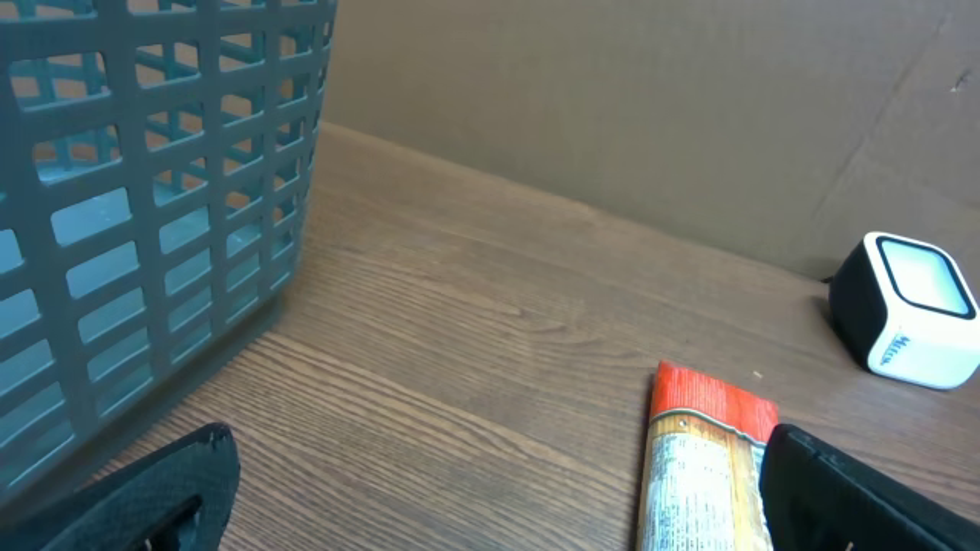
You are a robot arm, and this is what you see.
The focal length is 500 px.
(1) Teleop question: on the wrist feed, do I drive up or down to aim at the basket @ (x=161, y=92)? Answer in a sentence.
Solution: The gripper, to aim squarely at the basket, must move in the image up.
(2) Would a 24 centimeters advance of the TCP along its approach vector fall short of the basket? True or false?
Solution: False
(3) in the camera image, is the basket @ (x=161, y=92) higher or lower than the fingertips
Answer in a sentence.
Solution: In the camera image, the basket @ (x=161, y=92) appears higher than the fingertips.
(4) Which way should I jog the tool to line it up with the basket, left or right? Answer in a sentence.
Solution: The lateral correction needed for the basket is to the left.
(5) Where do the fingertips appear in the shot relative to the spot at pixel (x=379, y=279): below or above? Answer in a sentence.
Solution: The fingertips appear below the spot at pixel (x=379, y=279) in the shot.
